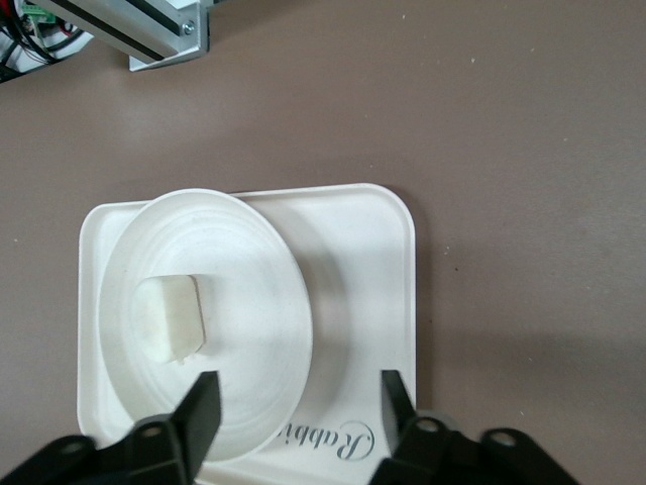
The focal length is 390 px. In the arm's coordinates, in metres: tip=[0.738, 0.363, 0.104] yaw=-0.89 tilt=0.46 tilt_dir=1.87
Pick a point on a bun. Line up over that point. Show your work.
Bun: at (172, 317)
Going straight down, the gripper lands at: (371, 341)
Gap right in the image ≈ -0.135 m
Gap up in the image ≈ 0.014 m
Image right, in the arm's axes = (cos(yaw), sin(yaw)) = (cos(-0.89), sin(-0.89)) = (0.629, -0.777)
Image up, in the arm's axes = (-sin(yaw), cos(yaw)) = (0.777, 0.629)
Move = gap right * image right + gap up * image up = -0.135 * (0.629, -0.777) + 0.014 * (0.777, 0.629) = (-0.074, 0.114) m
Target = tip + move = (0.738, 0.363) + (-0.074, 0.114) = (0.664, 0.477) m
Distance to move = sqrt((-0.074)^2 + 0.114^2) = 0.136 m
Already lined up (within 0.02 m)? 0.136 >= 0.02, so no
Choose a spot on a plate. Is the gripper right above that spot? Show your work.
Plate: at (252, 273)
Going straight down, the gripper lands at: (371, 341)
Gap right in the image ≈ -0.089 m
Gap up in the image ≈ 0.045 m
Image right, in the arm's axes = (cos(yaw), sin(yaw)) = (cos(-0.89), sin(-0.89)) = (0.629, -0.777)
Image up, in the arm's axes = (-sin(yaw), cos(yaw)) = (0.777, 0.629)
Move = gap right * image right + gap up * image up = -0.089 * (0.629, -0.777) + 0.045 * (0.777, 0.629) = (-0.021, 0.097) m
Target = tip + move = (0.738, 0.363) + (-0.021, 0.097) = (0.717, 0.460) m
Distance to move = sqrt((-0.021)^2 + 0.097^2) = 0.099 m
Lined up (within 0.02 m)? 0.099 >= 0.02, so no
